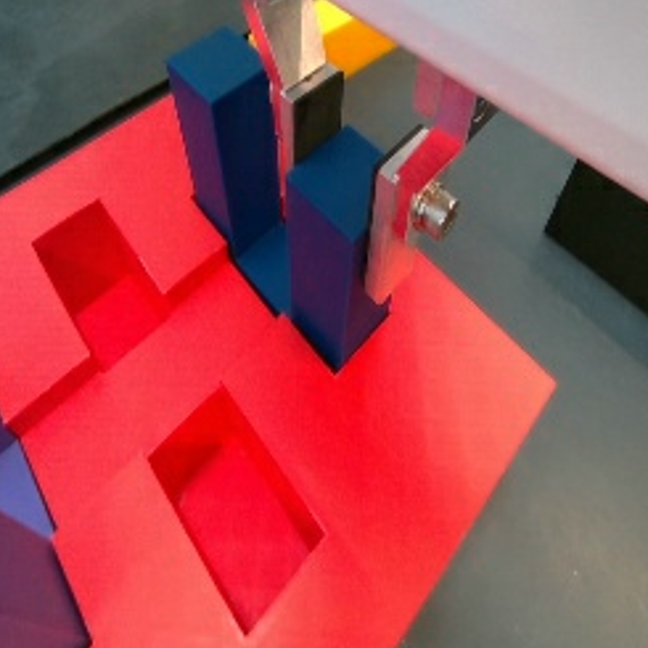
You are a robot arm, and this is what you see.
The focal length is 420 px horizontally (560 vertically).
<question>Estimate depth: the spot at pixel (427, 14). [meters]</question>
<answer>0.071 m</answer>
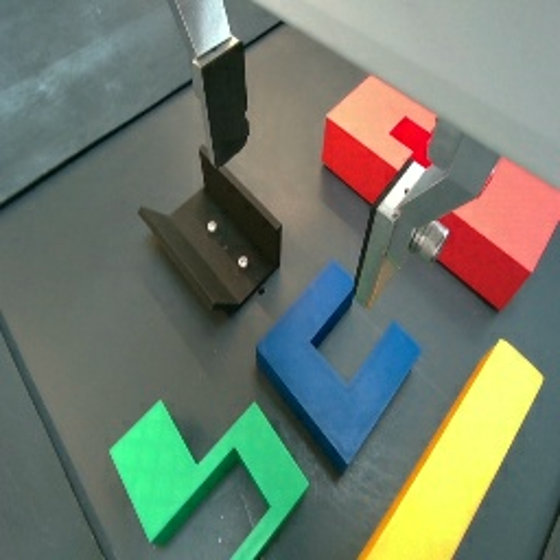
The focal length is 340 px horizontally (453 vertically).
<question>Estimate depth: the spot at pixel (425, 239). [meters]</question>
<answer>0.119 m</answer>
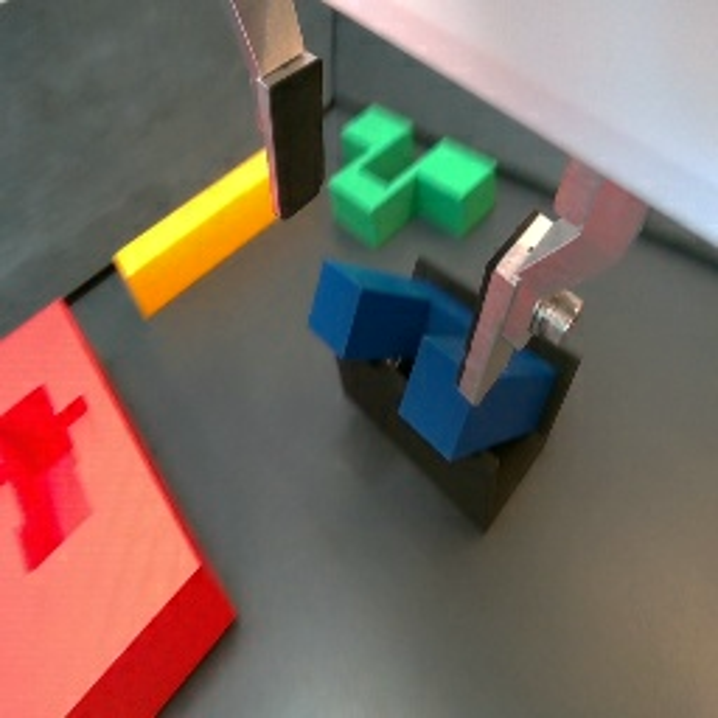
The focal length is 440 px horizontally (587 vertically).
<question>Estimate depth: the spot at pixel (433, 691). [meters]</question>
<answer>0.205 m</answer>
